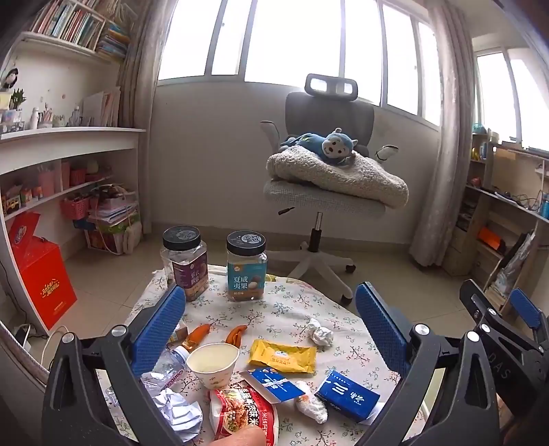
Q1. Tell me how wide the teal label is.
(A) 89 millimetres
(B) 136 millimetres
A1. A

Q2. How far into the scene is the teal label, counting from the camera?
(A) 1881 millimetres
(B) 958 millimetres
(C) 488 millimetres
(D) 249 millimetres
A2. C

Q3. Depth estimate for the fleece blanket, please.
(A) 672 millimetres
(B) 240 millimetres
(C) 402 millimetres
(D) 1125 millimetres
A3. A

